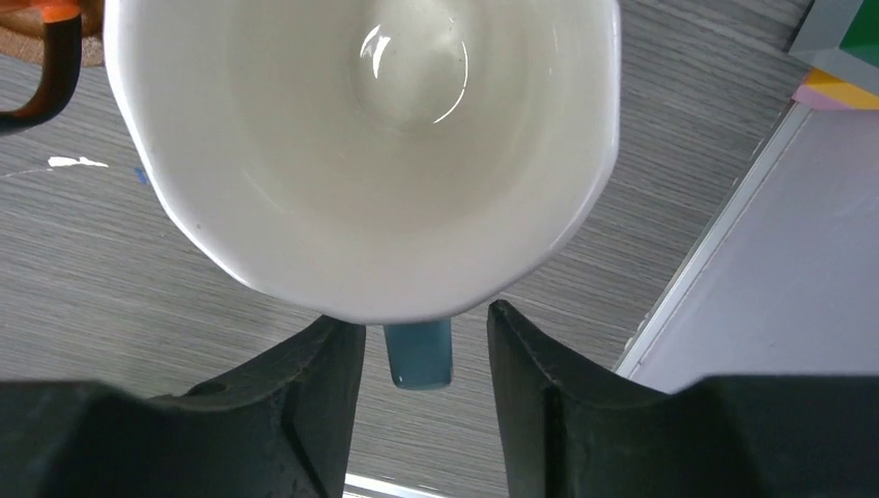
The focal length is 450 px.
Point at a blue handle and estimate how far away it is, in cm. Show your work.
Location: (419, 352)
Opposite edges: (388, 359), (452, 352)
Span in pixels = sqrt((452 - 388)^2 + (359 - 352)^2) = 64 px
Physical span: about 1.7 cm
Distance from the camera = focal length * physical span / span in pixels = 450 * 1.7 / 64 = 12.0 cm
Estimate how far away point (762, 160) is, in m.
0.194
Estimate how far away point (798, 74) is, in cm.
17.8
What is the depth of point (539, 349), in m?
0.098
